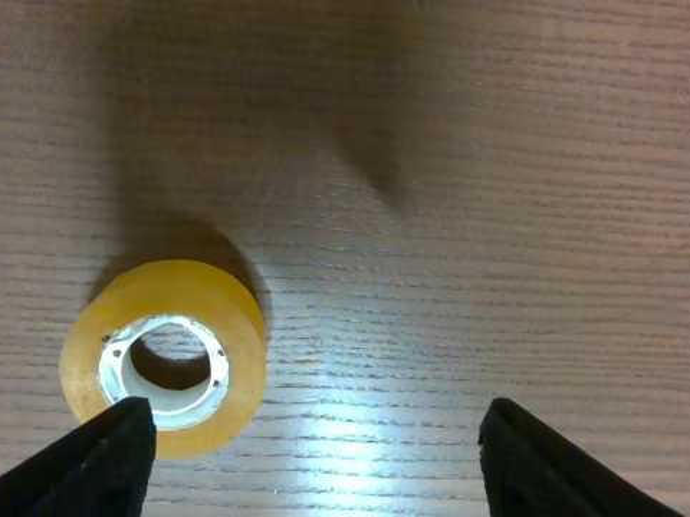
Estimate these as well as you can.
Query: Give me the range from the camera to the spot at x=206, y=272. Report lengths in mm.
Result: That's 130 mm.
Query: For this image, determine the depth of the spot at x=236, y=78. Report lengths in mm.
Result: I'd estimate 124 mm.
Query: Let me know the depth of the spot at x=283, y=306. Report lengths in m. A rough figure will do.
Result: Close to 0.14 m.
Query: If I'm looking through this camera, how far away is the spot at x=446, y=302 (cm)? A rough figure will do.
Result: About 15 cm.
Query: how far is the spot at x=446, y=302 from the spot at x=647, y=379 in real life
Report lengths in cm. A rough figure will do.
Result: I get 8 cm.
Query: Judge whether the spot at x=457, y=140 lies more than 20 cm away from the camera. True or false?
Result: False.
